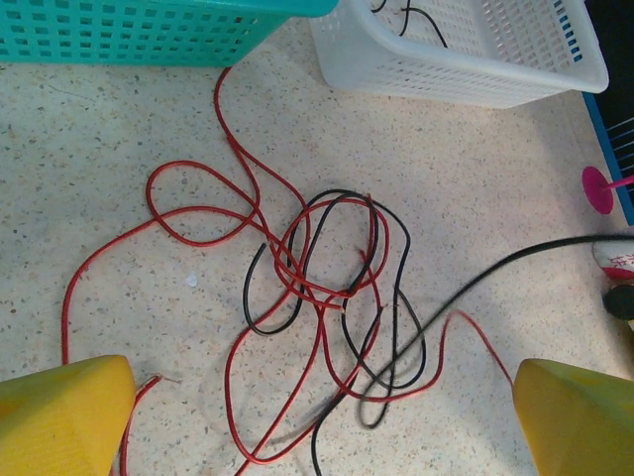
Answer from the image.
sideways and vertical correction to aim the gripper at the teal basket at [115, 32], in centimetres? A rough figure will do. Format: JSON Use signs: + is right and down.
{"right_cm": -12, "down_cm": -8}
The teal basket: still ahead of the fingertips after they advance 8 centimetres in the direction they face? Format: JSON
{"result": true}
